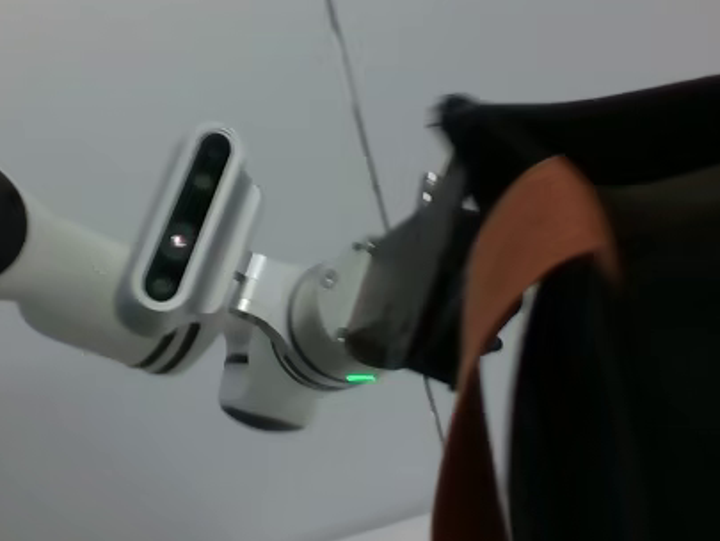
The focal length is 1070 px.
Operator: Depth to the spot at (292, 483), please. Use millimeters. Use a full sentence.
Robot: The picture puts the spot at (292, 483) at a depth of 851 millimeters.
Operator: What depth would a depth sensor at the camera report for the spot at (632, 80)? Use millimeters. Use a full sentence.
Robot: Seen from the camera, the spot at (632, 80) lies at a depth of 833 millimeters.
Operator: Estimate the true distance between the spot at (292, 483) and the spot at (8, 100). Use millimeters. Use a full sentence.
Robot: Measured in 3D, the distance from the spot at (292, 483) to the spot at (8, 100) is 365 millimeters.
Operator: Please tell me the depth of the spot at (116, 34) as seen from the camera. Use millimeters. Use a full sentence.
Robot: The distance from the camera to the spot at (116, 34) comes out to 796 millimeters.
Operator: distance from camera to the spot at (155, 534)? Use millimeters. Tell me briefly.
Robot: The depth of the spot at (155, 534) is 846 millimeters.
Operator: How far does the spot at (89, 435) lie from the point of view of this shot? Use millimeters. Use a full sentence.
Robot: From the lens, the spot at (89, 435) is about 832 millimeters away.
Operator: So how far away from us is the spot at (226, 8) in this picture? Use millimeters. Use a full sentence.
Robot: In this image, the depth of the spot at (226, 8) is roughly 801 millimeters.
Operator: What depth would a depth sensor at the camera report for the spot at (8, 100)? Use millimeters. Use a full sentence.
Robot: The estimated depth of the spot at (8, 100) from the camera is 795 millimeters.
